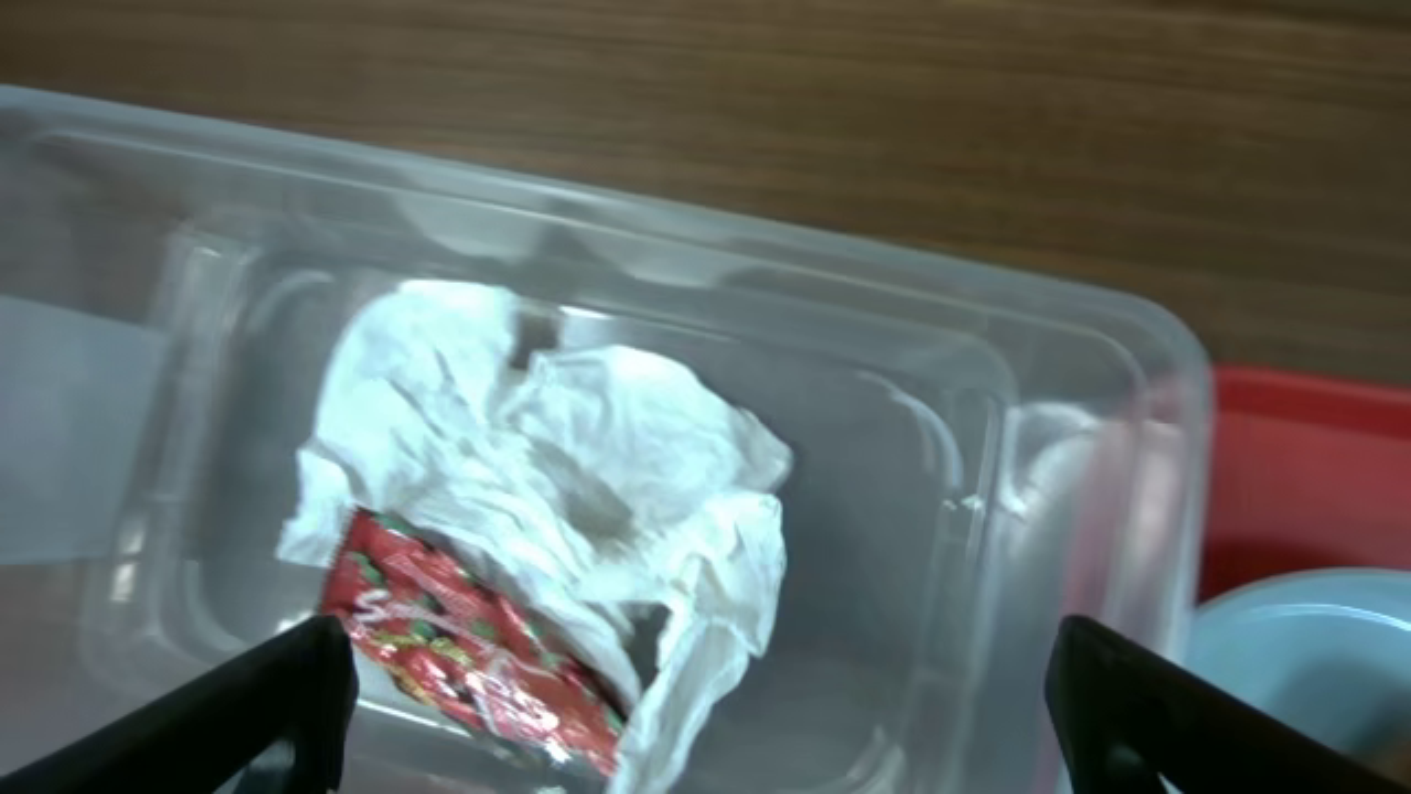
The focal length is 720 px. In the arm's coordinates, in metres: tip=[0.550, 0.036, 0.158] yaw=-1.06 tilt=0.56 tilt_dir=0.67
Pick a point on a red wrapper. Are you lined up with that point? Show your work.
Red wrapper: at (472, 658)
Spot straight below the gripper: (743, 553)
Offset right in the picture ≈ -0.092 m
Offset up in the picture ≈ -0.039 m
Picture right, in the arm's axes = (cos(yaw), sin(yaw)) = (cos(-1.06), sin(-1.06)) = (0.489, -0.872)
Picture up, in the arm's axes = (-sin(yaw), cos(yaw)) = (0.872, 0.489)
Move = offset right × picture right + offset up × picture up = -0.092 × (0.489, -0.872) + (-0.039) × (0.872, 0.489) = (-0.079, 0.061) m
New position = tip + move = (0.550, 0.036) + (-0.079, 0.061) = (0.471, 0.097) m
Length of the move = √((-0.079)² + 0.061²) = 0.100 m
Lined up (within 0.02 m)? 0.100 ≥ 0.02, so no
